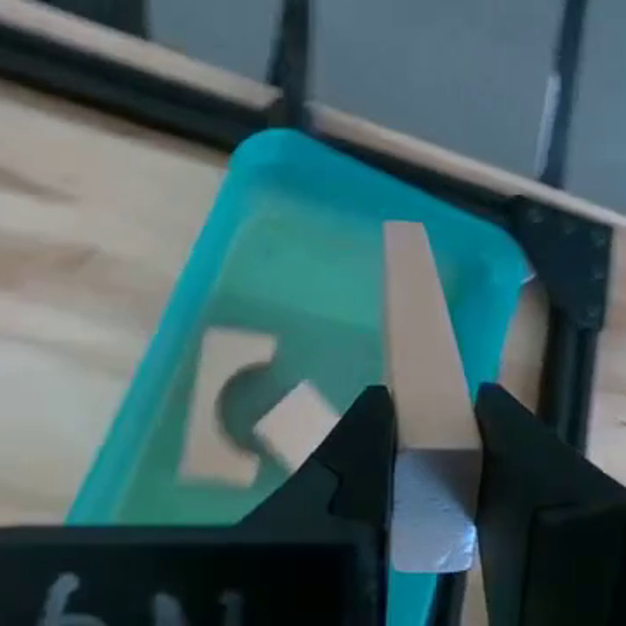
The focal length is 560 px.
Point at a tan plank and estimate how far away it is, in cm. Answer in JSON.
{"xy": [423, 355], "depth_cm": 10.9}
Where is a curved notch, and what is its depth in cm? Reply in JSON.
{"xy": [226, 418], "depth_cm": 25.7}
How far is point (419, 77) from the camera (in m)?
1.362
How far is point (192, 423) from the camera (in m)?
0.246
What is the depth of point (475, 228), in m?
0.246
